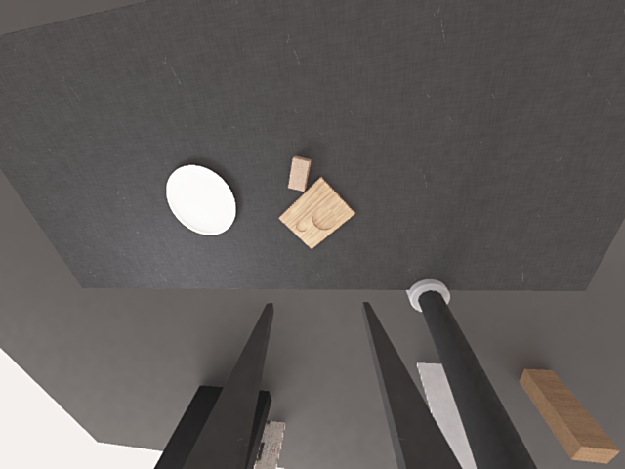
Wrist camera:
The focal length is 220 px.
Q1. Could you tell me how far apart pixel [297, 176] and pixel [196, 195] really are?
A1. 25.1cm

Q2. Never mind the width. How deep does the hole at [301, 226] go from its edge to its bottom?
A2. 0.5cm

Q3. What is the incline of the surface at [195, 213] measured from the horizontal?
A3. 2 deg

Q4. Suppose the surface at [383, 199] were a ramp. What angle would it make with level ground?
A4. 0 deg

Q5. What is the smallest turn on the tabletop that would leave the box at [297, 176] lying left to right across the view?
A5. 78 deg

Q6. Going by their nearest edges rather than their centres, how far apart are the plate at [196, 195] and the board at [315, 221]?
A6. 10.0cm

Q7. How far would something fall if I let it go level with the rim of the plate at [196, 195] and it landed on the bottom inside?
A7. 1.3cm

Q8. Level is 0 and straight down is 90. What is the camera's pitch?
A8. 63 deg

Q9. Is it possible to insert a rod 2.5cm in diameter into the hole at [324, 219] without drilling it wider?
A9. yes

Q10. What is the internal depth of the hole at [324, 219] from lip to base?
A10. 0.7cm

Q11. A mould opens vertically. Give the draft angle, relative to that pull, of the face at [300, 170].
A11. 90 deg

